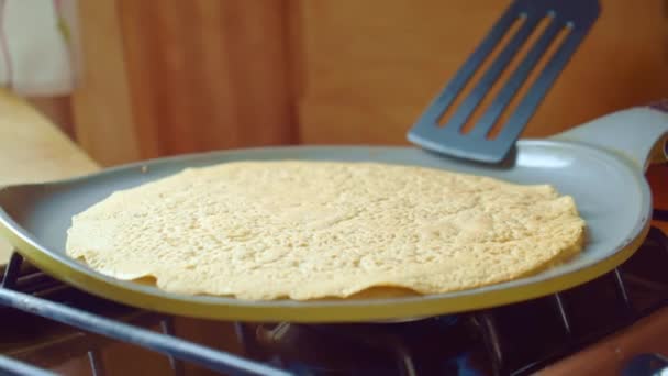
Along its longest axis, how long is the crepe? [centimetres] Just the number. 19.6
